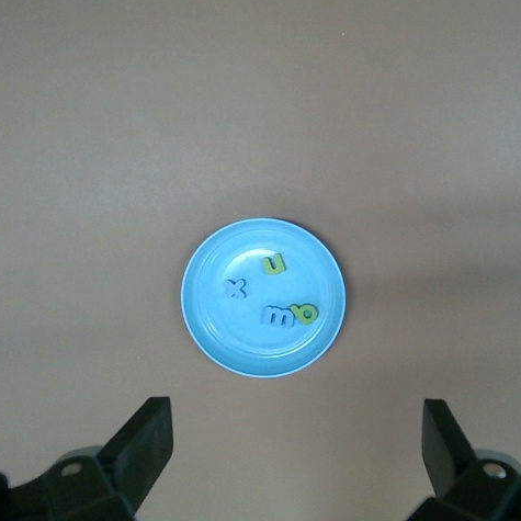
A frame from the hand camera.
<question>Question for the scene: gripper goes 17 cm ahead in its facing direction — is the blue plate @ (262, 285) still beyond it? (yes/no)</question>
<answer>Yes</answer>
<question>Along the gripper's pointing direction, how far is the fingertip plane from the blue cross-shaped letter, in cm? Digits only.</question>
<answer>37.1</answer>
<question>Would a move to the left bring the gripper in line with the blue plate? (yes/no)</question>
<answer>Yes</answer>
